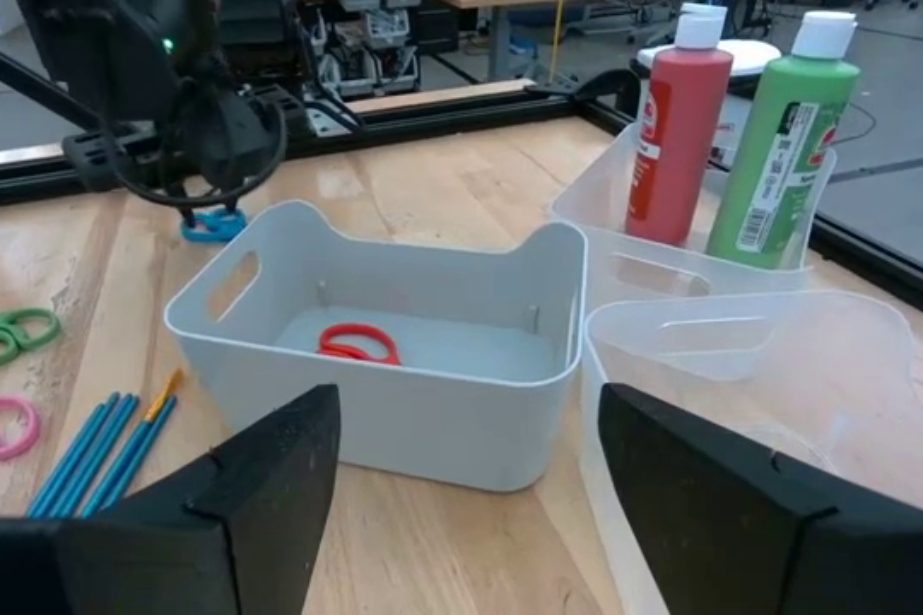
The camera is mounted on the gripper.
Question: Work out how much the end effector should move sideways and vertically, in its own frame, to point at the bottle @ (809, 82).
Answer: 0.218 meters right; 0.068 meters up.

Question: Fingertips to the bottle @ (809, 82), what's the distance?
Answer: 0.339 meters.

